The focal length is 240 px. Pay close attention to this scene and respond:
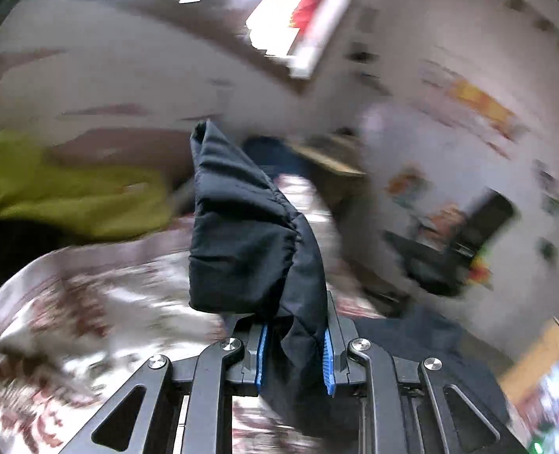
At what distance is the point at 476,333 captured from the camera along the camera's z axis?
154.9 cm

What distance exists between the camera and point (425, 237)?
1.04m

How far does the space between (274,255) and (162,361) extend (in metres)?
0.06

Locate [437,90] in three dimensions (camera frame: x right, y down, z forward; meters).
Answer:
(1.206, -1.089, 1.354)

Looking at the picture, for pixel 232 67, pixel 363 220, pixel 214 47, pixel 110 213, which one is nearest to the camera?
pixel 110 213

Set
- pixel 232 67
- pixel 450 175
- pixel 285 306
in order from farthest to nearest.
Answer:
1. pixel 450 175
2. pixel 232 67
3. pixel 285 306

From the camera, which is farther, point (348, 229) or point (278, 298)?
point (348, 229)

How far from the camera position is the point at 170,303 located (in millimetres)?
325

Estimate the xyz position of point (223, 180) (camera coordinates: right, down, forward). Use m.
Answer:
(-0.024, -0.019, 0.098)

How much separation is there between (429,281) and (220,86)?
3.903ft

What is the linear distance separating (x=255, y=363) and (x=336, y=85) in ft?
5.17

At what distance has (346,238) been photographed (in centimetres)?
200.5

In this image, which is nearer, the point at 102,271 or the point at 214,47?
the point at 102,271

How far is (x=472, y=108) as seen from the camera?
1253mm

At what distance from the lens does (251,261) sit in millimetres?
93

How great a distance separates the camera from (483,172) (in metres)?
1.34

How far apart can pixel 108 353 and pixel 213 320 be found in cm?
17.9

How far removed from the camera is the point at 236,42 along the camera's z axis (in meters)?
0.56

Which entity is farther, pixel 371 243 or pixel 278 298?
pixel 371 243

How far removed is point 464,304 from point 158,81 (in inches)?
96.92

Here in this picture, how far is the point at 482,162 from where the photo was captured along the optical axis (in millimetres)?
1327

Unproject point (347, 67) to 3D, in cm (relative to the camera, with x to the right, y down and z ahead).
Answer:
(41.4, -102.3, 125.0)

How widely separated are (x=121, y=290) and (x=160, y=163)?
41.9 centimetres
